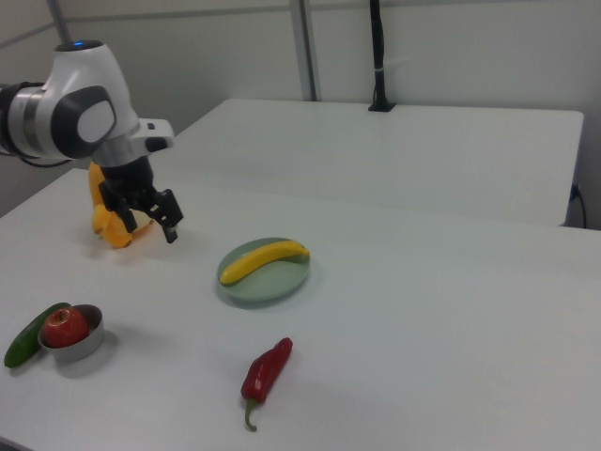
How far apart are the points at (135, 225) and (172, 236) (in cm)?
10.1
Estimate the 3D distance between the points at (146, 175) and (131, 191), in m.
0.034
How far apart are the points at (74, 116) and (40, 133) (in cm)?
4.9
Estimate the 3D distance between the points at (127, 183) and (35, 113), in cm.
19.3
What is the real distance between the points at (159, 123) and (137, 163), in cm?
7.2
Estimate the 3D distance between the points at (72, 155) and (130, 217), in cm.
26.3
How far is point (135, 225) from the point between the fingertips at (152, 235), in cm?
4.5
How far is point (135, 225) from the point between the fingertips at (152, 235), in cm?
4.5
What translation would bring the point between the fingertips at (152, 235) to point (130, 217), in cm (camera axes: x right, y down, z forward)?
-4.0, -3.2, 0.6
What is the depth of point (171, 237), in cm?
97.2
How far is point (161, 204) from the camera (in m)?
0.917
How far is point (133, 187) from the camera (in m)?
0.905
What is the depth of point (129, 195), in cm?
94.7
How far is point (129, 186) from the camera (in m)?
0.902
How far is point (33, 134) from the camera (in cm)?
74.3
